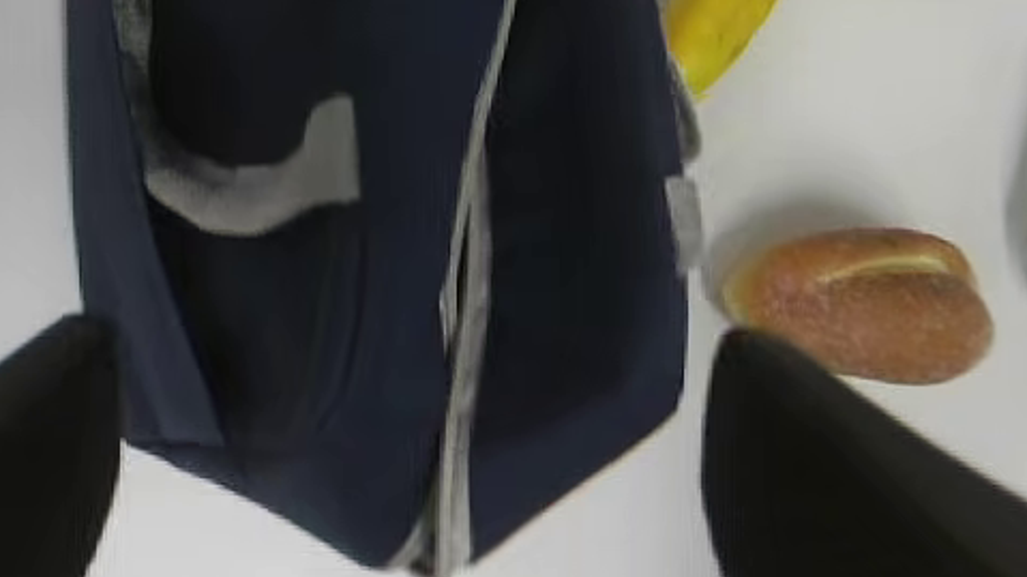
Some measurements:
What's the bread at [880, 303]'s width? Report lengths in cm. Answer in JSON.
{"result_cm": 6.1}
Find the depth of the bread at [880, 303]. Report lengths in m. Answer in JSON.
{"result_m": 0.434}
